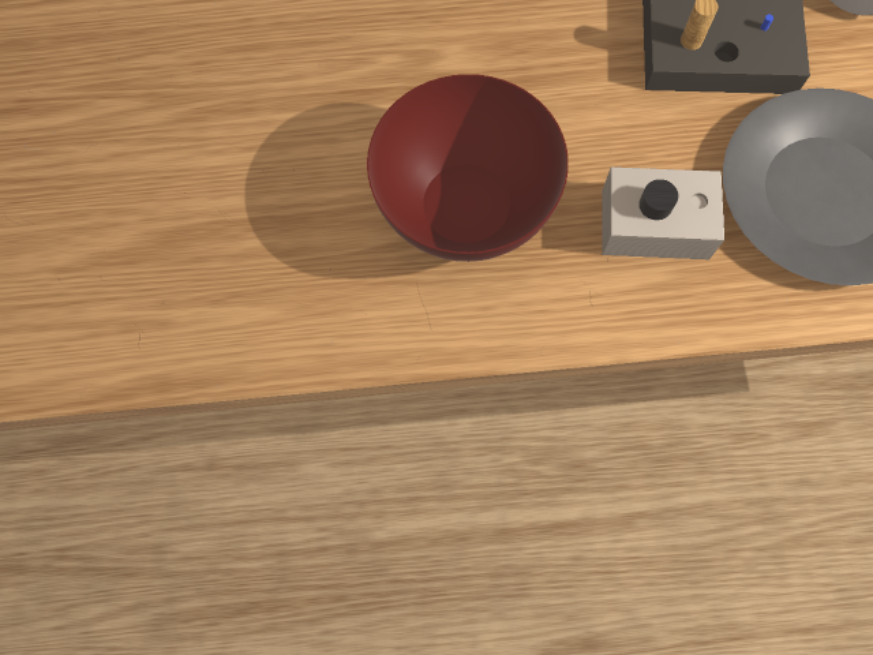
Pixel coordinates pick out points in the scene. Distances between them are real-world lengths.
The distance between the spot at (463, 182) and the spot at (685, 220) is 6.4 inches.
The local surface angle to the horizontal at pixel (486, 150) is 46°.
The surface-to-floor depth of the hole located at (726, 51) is 0.5 inches.
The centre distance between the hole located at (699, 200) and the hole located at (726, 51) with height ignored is 5.2 inches.
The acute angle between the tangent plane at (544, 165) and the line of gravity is 29°.
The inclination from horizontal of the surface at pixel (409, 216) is 48°.
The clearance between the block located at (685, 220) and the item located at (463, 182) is 1.5 inches.
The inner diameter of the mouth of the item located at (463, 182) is 5.2 inches.
